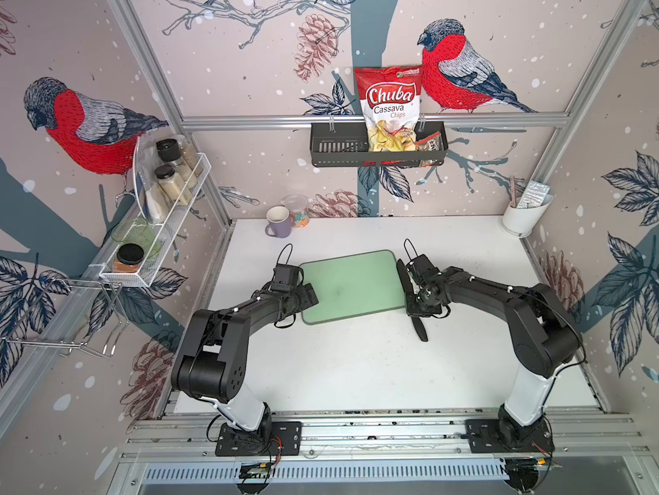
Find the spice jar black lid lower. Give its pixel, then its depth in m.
(168, 180), 0.765 m
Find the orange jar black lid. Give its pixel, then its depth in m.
(128, 257), 0.605 m
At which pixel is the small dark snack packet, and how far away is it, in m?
(433, 143), 0.870 m
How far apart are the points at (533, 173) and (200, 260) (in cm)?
126.6
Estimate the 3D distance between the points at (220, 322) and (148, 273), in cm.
29.8
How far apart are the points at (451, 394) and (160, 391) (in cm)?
80.9
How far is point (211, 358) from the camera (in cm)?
48.2
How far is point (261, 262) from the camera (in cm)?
110.0
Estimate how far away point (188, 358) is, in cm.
47.5
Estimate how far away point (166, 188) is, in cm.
77.8
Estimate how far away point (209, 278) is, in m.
1.107
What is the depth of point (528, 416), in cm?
61.3
